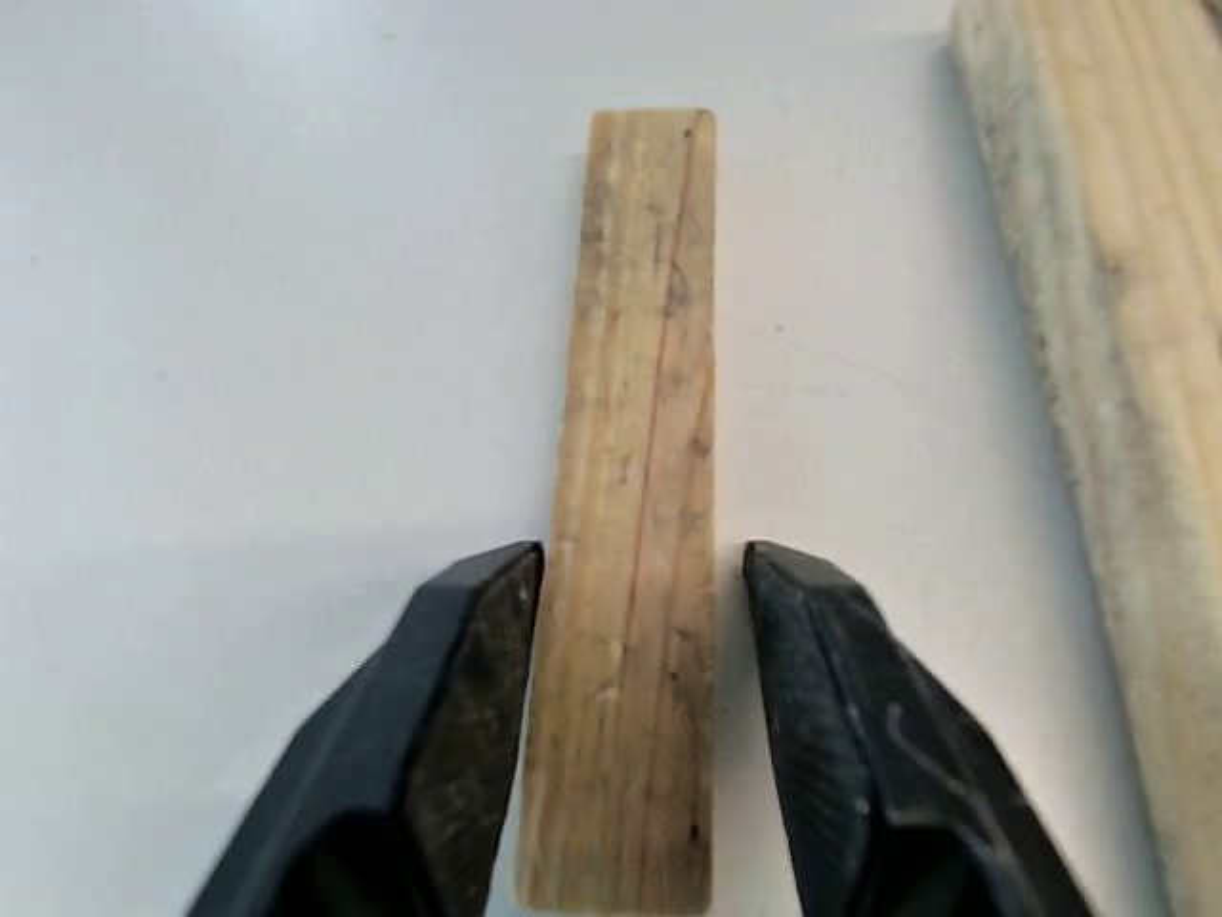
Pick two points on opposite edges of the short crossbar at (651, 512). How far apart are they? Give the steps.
Actual size: about 2.7 cm
Edges: (552, 511), (712, 513)
Size in the image = sqrt((712 - 552)^2 + (513 - 511)^2) = 160 px
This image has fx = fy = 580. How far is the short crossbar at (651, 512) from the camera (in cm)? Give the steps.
Depth = focal length * actual size / size in the image = 580 * 2.7 / 160 = 9.8 cm
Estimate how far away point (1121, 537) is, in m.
0.090
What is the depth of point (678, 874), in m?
0.082
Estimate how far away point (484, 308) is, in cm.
12.1
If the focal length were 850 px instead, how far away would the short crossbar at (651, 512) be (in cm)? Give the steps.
Depth = focal length * actual size / size in the image = 850 * 2.7 / 160 = 14.3 cm
